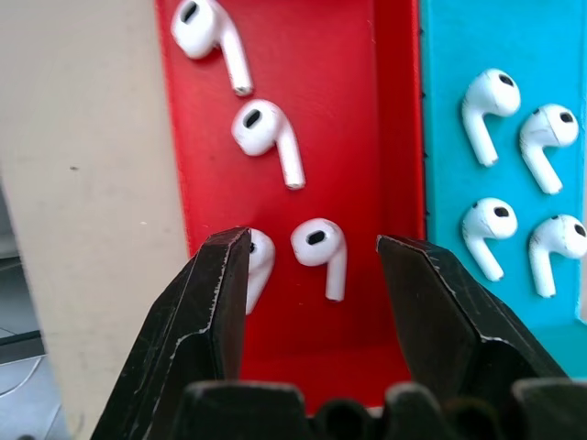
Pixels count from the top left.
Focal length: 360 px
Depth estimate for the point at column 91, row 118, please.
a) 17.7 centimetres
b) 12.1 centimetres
b)

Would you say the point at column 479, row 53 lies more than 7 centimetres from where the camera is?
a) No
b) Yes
b)

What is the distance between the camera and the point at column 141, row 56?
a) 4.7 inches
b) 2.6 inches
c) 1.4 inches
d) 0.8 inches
a)

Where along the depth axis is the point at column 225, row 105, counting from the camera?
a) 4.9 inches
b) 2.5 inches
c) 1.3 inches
a)

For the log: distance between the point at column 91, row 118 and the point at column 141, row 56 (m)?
0.027 metres.

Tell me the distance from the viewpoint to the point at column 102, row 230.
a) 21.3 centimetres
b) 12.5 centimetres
b)

